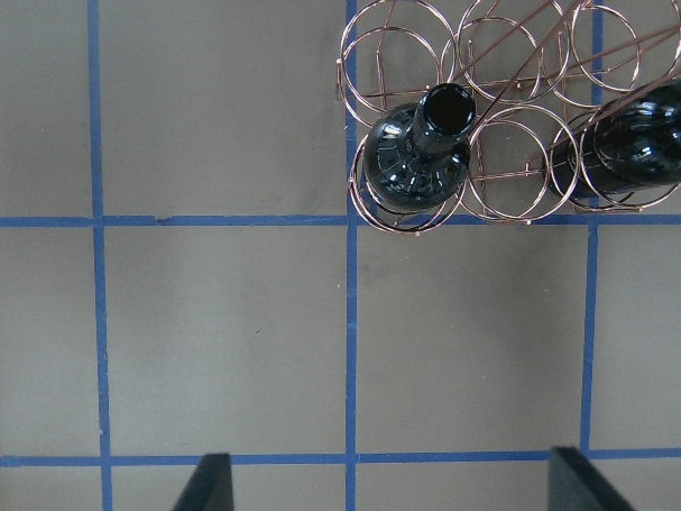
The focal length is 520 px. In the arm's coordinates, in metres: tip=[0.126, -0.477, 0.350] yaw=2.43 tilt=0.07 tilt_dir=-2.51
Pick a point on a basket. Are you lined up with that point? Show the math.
Basket: at (508, 69)
Spot straight below the gripper: (355, 319)
Offset right in the picture ≈ 0.151 m
Offset up in the picture ≈ 0.238 m
Picture right, in the arm's axes = (cos(yaw), sin(yaw)) = (cos(2.43), sin(2.43)) = (-0.757, 0.653)
Picture up, in the arm's axes = (-sin(yaw), cos(yaw)) = (-0.653, -0.757)
Move = offset right × picture right + offset up × picture up = 0.151 × (-0.757, 0.653) + 0.238 × (-0.653, -0.757) = (-0.270, -0.082) m
Target = tip + move = (0.126, -0.477) + (-0.270, -0.082) = (-0.144, -0.559) m
Length of the move = √((-0.270)² + (-0.082)²) = 0.282 m
Lined up (within 0.02 m)? 0.282 ≥ 0.02, so no
